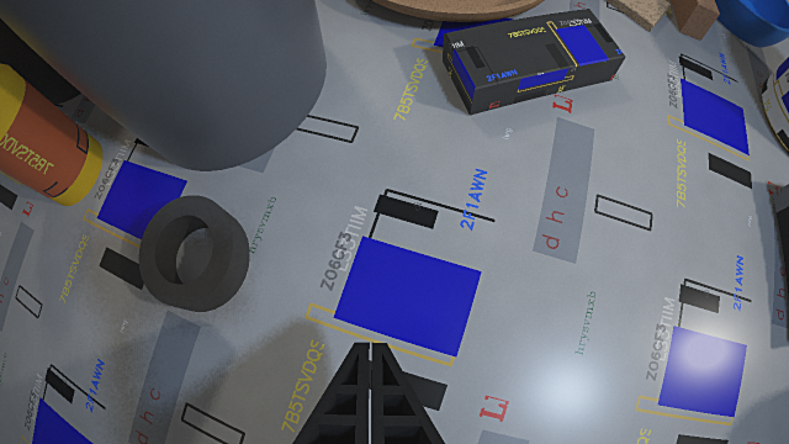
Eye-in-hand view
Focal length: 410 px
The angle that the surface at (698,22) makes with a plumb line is 0 degrees.
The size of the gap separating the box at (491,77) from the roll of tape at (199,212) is 12.5cm.
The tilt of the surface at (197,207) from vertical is 90 degrees.
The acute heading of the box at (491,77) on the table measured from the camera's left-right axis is 18 degrees.
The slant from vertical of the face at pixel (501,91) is 0 degrees.
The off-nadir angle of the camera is 19 degrees.
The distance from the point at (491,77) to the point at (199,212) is 14.8cm.
